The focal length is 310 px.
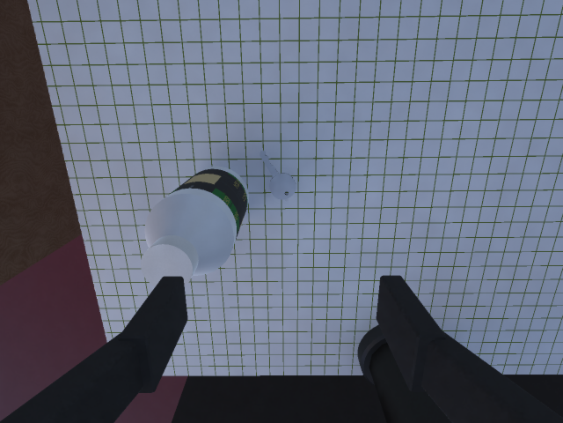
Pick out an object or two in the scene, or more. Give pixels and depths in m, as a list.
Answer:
- key [279, 181]: 0.312 m
- bottle [194, 226]: 0.198 m

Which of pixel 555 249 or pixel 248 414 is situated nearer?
pixel 555 249

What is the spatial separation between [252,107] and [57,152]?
0.742 m

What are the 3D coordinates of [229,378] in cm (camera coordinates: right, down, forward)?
(-12.2, 38.9, 72.3)

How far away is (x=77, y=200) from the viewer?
324 mm

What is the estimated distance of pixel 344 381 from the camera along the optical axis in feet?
2.338

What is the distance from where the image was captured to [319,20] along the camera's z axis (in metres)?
0.270

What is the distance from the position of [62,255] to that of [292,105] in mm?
1434

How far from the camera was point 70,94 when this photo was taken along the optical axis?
29.1cm

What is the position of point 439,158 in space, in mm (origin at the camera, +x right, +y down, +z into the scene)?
(157, -53, 308)

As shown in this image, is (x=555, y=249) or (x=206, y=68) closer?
(x=206, y=68)

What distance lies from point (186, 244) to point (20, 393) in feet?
6.864

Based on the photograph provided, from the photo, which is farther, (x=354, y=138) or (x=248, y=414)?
(x=248, y=414)

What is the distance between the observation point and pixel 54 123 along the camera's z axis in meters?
0.785

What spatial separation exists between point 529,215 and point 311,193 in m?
0.230

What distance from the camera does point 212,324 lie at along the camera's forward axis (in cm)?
37.2

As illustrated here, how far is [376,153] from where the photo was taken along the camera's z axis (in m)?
0.306

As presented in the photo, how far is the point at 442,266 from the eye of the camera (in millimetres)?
346
